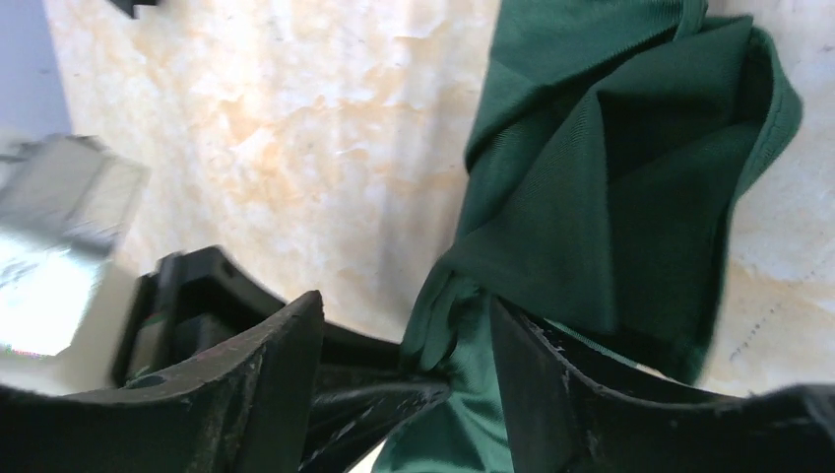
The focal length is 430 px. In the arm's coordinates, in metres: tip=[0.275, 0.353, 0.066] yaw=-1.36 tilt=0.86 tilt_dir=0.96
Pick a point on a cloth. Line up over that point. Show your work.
Cloth: pixel (639, 117)
Going straight down, the gripper lands at: (442, 279)
Error right in the image: about 0.059 m
Error up in the image: about 0.061 m
Image right, in the arm's axes = (cos(yaw), sin(yaw)) = (cos(-1.36), sin(-1.36)) = (0.209, -0.978)
Image up, in the arm's axes = (-sin(yaw), cos(yaw)) = (0.978, 0.209)
Move = error right * image right + error up * image up = 0.059 * (0.209, -0.978) + 0.061 * (0.978, 0.209) = (0.072, -0.045) m
New position = tip + move = (0.275, 0.353) + (0.072, -0.045) = (0.347, 0.308) m
Length of the move = sqrt(0.072^2 + (-0.045)^2) = 0.085 m
Lined up before the move (within 0.02 m)? 0.085 >= 0.02, so no
